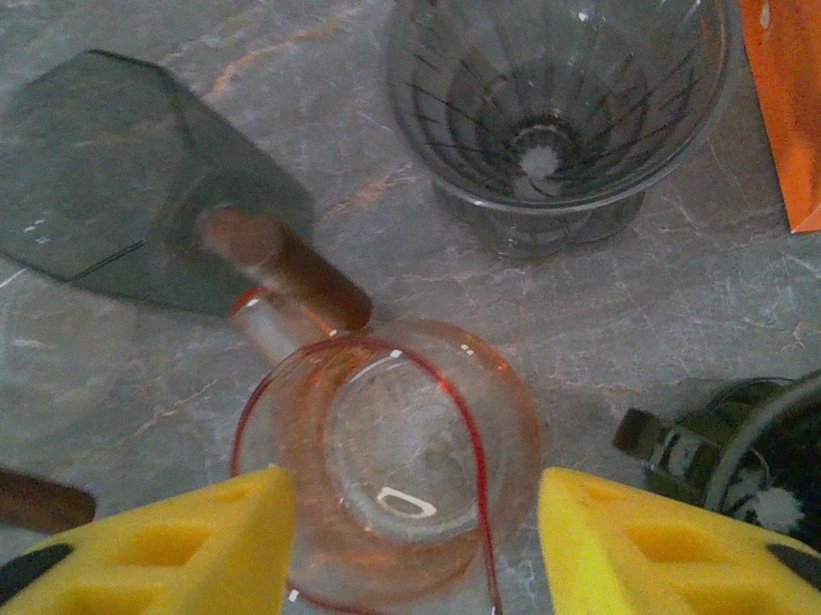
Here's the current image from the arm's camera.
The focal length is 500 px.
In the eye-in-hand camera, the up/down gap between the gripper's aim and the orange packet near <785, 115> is 5.3 cm up.
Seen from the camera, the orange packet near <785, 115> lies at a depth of 19.4 cm.
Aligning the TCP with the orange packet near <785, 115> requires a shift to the right.
